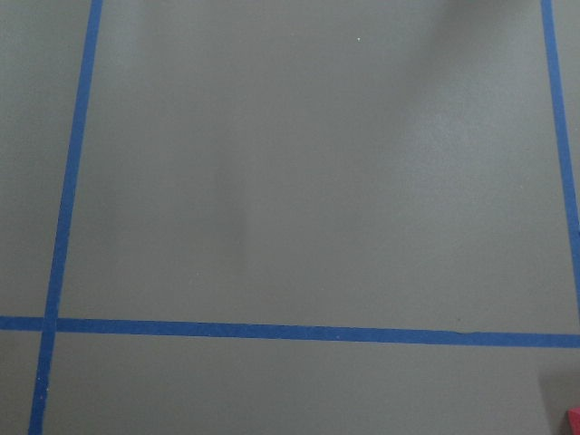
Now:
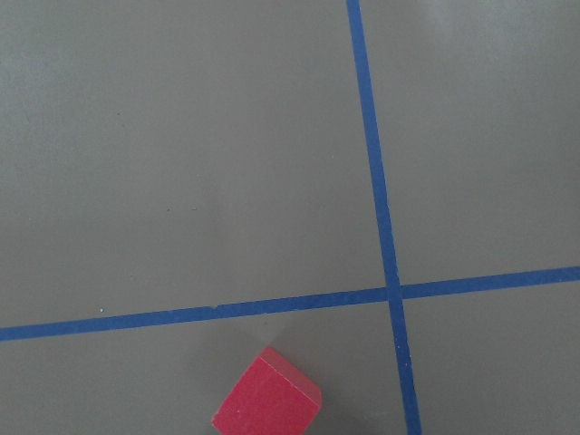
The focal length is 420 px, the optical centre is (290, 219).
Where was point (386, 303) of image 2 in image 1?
[40, 333]
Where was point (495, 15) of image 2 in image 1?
[217, 76]
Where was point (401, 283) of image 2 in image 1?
[59, 315]
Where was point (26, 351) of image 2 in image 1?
out of view
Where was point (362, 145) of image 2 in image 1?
[60, 175]
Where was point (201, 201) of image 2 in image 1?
out of view
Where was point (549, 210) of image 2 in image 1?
[217, 266]
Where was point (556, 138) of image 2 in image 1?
[242, 199]
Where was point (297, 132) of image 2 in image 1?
[2, 151]
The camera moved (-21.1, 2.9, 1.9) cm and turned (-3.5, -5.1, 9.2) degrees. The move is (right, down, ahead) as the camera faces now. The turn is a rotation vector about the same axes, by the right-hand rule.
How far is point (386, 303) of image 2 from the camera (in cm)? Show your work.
Same point in image 1: (40, 333)
Lens distortion: small
With the camera's turn undone = (40, 333) rotated by (3.5, 5.1, -9.2) degrees = (109, 335)
Parallax in x = 109 − 386 = -277 px
Pixels from centre = 109 − 290 = -181 px
Depth = (focal length × move right − pixels from centre × move ahead) ÷ parallax = (420 × (-21.1) − (-181) × 1.9) ÷ (-277) = (-8862 − (-343.9)) ÷ (-277) = -8518.1 ÷ (-277) = 30.8 cm
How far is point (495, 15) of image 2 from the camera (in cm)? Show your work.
Same point in image 1: (217, 76)
Lens distortion: small
With the camera's turn undone = (217, 76) rotated by (3.5, 5.1, -9.2) degrees = (230, 60)
Parallax in x = 230 − 495 = -265 px
Pixels from centre = 230 − 290 = -60 px
Depth = (focal length × move right − pixels from centre × move ahead) ÷ parallax = (420 × (-21.1) − (-60) × 1.9) ÷ (-265) = (-8862 − (-114)) ÷ (-265) = -8748 ÷ (-265) = 33.0 cm
